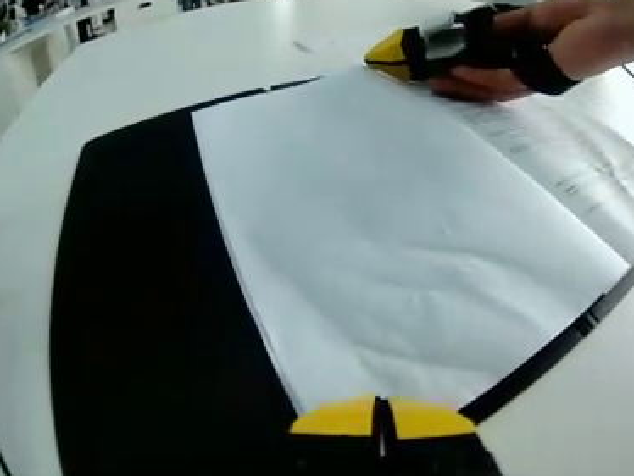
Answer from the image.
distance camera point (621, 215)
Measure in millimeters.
About 173 millimeters.
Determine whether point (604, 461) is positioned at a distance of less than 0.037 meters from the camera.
No.
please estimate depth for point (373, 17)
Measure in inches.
That's 23.1 inches.
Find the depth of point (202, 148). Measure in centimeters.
I'd estimate 25.1 centimeters.
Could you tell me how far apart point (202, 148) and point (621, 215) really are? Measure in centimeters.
Straight line: 30.0 centimeters.
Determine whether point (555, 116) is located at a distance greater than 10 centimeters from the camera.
Yes.
